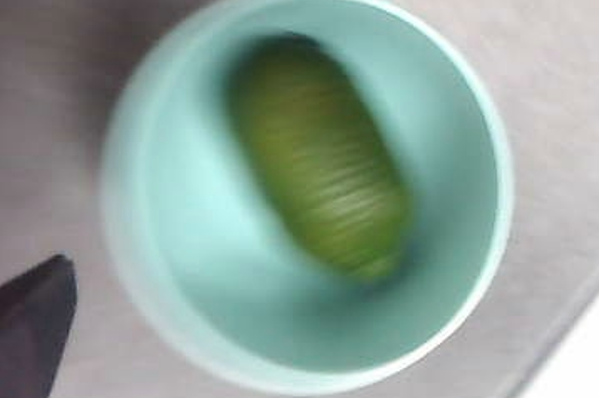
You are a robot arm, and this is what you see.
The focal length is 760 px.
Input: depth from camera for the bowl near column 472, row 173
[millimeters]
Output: 256 mm.
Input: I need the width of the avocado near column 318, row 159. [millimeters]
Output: Close to 42 mm.
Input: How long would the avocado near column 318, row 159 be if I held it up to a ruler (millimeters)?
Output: Somewhere around 86 mm.
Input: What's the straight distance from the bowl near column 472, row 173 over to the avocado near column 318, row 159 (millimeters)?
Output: That's roughly 54 mm.
